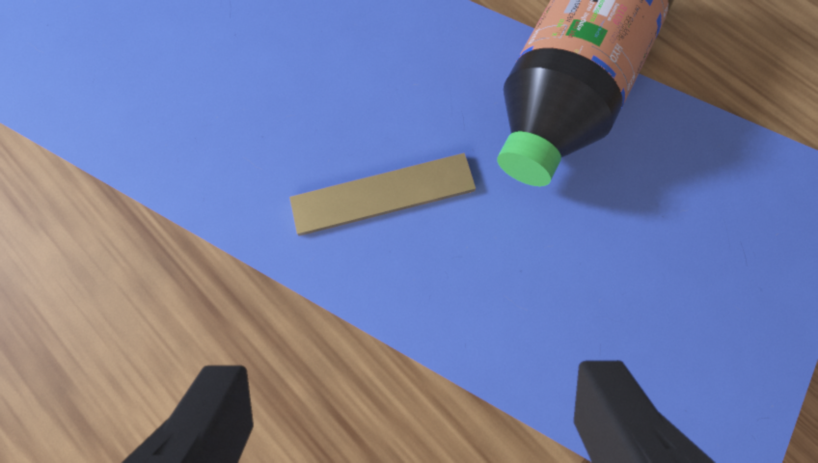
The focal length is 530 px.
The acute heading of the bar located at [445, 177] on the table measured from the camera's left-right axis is 14 deg.
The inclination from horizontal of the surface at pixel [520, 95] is 60 deg.
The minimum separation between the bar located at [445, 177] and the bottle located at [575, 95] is 21 mm.
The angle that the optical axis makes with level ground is 73 deg.
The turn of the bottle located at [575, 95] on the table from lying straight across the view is 61 deg.
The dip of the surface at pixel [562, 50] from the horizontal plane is 17 deg.
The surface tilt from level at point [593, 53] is 9 deg.
